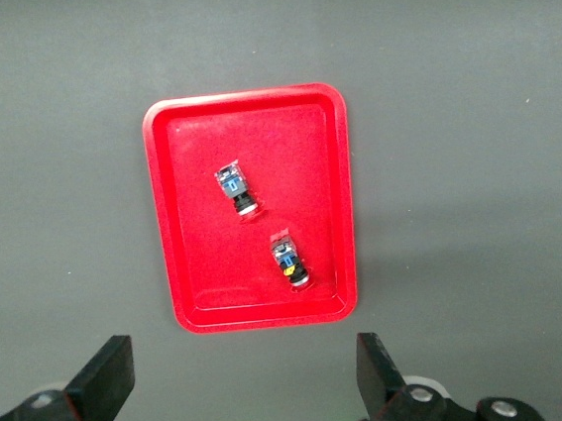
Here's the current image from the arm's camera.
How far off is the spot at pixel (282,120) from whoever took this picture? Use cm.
~52.0 cm.
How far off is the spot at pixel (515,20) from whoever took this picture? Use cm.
~50.1 cm.
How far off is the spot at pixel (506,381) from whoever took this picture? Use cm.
~61.7 cm.
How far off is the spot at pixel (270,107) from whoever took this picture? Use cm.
~51.4 cm.
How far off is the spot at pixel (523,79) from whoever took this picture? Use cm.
~51.6 cm.
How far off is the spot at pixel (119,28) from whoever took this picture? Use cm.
~49.3 cm.
